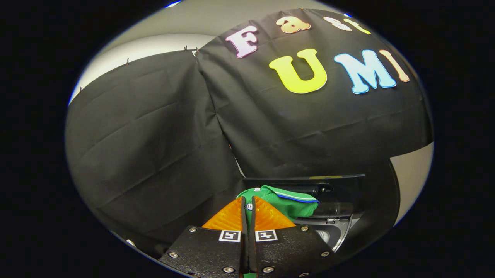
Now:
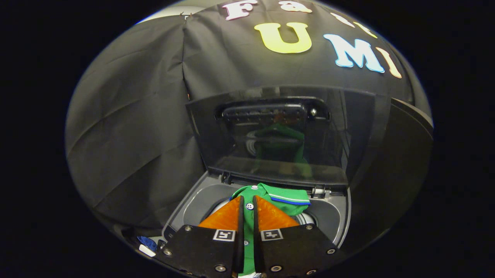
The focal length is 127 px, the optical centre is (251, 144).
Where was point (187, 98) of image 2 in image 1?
[230, 149]
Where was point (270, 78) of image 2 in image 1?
[300, 125]
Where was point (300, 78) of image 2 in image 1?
[325, 119]
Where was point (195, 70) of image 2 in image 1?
[231, 121]
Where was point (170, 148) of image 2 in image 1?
[223, 191]
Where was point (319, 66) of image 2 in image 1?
[338, 99]
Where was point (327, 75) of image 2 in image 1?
[348, 108]
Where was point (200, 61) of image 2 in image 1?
[233, 113]
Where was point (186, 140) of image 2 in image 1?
[235, 184]
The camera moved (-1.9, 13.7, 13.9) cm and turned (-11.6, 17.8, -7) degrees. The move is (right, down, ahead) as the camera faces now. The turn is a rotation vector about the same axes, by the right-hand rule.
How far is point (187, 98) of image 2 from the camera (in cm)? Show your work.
Match in image 1: (230, 149)
Lens distortion: too large to triangulate
Estimated depth ~ 63.2 cm
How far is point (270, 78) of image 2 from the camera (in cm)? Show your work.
Match in image 1: (300, 125)
Lens distortion: too large to triangulate
Estimated depth ~ 58.6 cm
